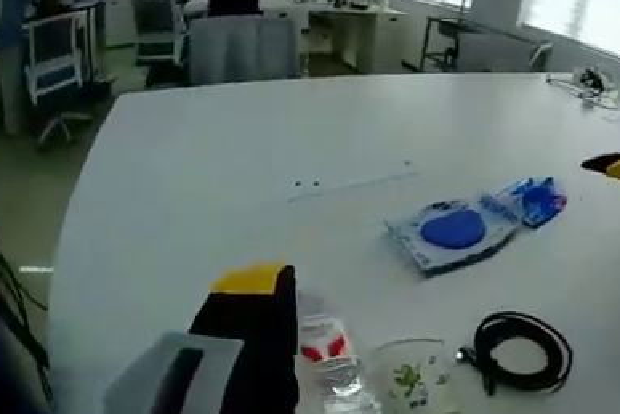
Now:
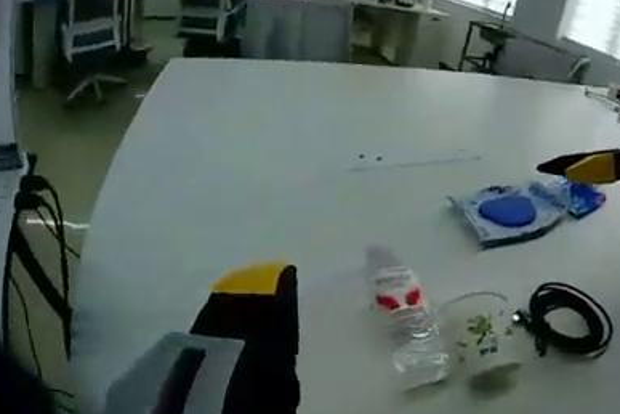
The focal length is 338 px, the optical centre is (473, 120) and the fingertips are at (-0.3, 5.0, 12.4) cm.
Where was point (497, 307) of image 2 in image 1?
[428, 353]
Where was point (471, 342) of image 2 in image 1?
[400, 394]
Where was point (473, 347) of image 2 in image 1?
[402, 399]
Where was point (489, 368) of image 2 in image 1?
out of view
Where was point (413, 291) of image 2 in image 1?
[337, 340]
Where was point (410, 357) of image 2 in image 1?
[344, 406]
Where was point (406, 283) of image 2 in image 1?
[328, 331]
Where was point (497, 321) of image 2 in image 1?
[427, 370]
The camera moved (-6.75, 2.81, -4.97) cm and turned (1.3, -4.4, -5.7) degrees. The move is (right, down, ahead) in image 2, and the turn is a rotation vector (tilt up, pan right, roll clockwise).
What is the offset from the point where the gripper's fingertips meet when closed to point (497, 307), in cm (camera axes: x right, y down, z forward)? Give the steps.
In image 1: (428, 353)
Lens distortion: too large to triangulate
Depth by eye ≈ 30.1 cm
Right of the camera ≈ 2.4 cm
Down from the camera ≈ 18.7 cm
From the fingertips = (right, down, depth) - fingertips = (2.4, 18.7, 30.1) - (-0.3, 5.0, 12.4) = (2.7, 13.7, 17.7) cm
Between the fingers? no
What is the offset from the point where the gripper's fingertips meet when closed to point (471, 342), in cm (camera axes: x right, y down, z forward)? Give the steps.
In image 1: (400, 394)
Lens distortion: too large to triangulate
Depth by eye ≈ 26.4 cm
Right of the camera ≈ -0.2 cm
Down from the camera ≈ 20.5 cm
From the fingertips = (right, down, depth) - fingertips = (-0.2, 20.5, 26.4) - (-0.3, 5.0, 12.4) = (0.1, 15.5, 14.0) cm
Between the fingers? no
